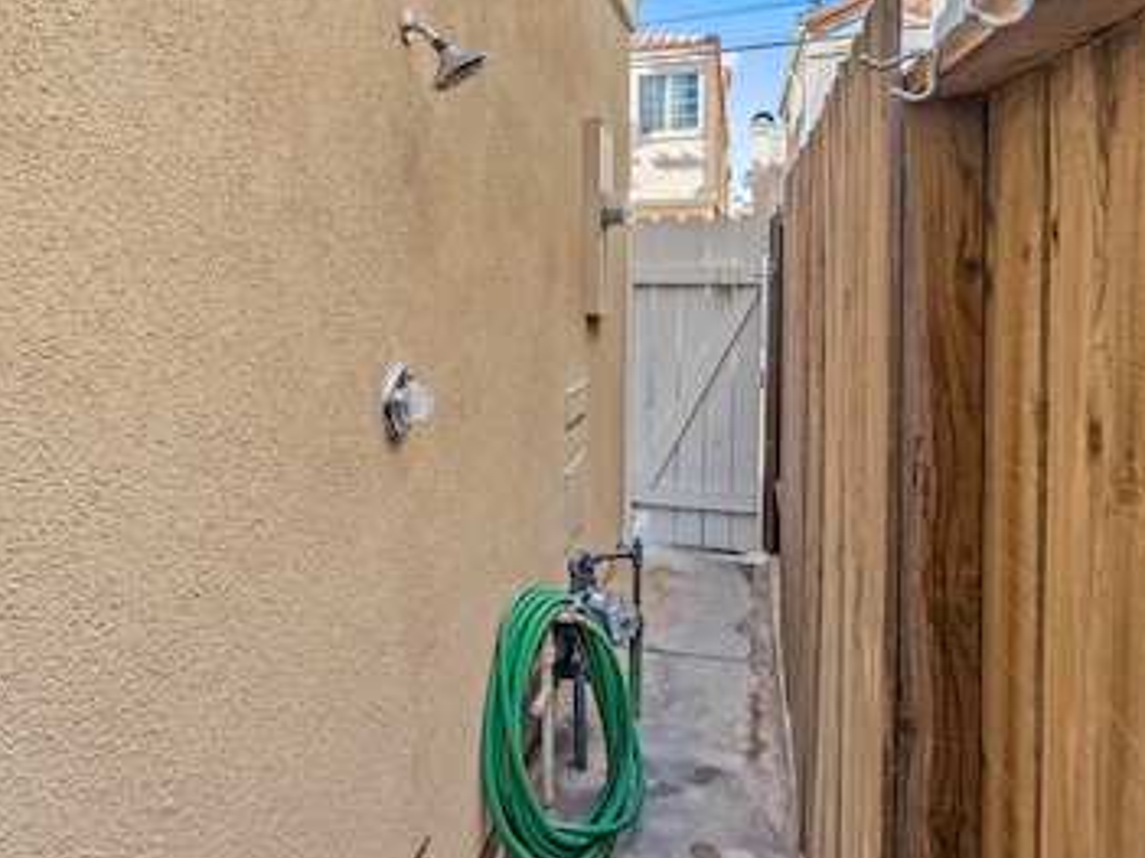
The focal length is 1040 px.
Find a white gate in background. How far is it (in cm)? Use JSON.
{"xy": [696, 380], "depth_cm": 471.0}
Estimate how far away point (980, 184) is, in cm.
147.7
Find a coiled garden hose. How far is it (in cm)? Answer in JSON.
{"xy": [507, 748], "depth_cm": 246.1}
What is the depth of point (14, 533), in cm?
134.6
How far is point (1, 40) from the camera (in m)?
1.326
